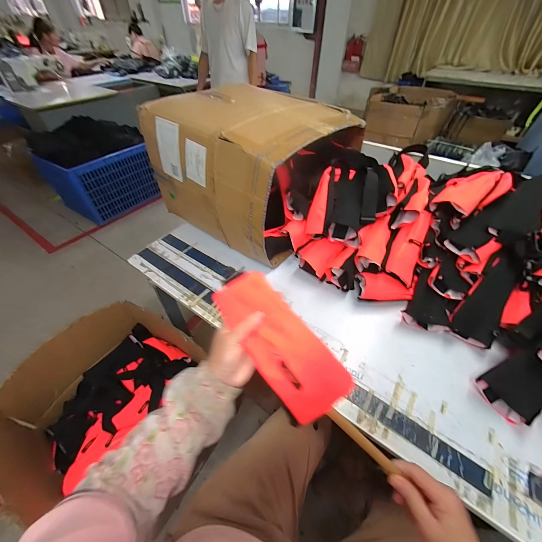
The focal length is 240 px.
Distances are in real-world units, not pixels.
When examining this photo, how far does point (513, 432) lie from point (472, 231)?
0.43 m

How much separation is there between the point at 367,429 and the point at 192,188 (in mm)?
702

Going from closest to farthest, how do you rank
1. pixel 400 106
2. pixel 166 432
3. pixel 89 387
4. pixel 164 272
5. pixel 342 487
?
pixel 166 432
pixel 164 272
pixel 342 487
pixel 89 387
pixel 400 106

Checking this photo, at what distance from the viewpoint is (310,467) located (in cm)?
50.5

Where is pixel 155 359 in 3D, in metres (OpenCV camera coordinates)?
(-0.467, 0.357, 0.971)

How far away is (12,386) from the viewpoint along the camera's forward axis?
739mm

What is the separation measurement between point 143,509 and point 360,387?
16.23 inches

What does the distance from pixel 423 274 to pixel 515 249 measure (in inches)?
7.31

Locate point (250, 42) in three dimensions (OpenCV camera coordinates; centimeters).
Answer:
(-13.6, -152.3, 160.4)

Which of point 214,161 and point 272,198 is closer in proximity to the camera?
point 214,161

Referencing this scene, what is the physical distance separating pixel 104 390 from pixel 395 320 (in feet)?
3.45

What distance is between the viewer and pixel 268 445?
47.8cm

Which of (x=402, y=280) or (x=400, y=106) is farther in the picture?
(x=400, y=106)

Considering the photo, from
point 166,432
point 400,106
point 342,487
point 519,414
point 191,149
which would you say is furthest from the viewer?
point 400,106

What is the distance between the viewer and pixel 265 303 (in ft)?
1.12

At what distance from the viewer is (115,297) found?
5.553ft

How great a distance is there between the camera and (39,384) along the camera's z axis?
820 millimetres

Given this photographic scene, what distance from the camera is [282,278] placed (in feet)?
2.36

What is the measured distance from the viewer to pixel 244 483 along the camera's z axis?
43.6 cm

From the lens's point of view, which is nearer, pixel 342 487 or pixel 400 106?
pixel 342 487

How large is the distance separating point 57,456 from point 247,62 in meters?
2.36

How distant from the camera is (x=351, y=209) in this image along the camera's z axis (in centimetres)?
70.1

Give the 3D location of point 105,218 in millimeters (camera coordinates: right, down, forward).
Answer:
(-1397, -447, 2038)
